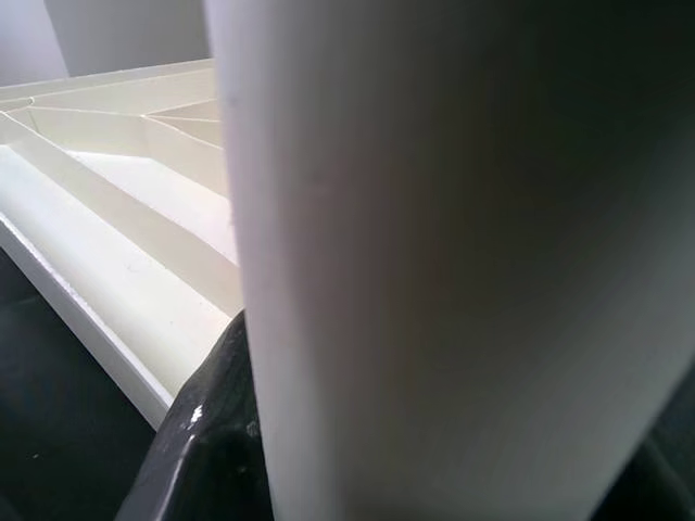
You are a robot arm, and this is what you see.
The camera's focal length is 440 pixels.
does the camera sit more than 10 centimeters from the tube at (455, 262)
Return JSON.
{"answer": false}
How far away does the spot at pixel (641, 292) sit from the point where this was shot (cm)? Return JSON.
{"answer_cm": 6}
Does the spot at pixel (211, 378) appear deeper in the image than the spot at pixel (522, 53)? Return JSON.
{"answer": true}
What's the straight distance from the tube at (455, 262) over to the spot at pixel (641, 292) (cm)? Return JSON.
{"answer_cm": 3}
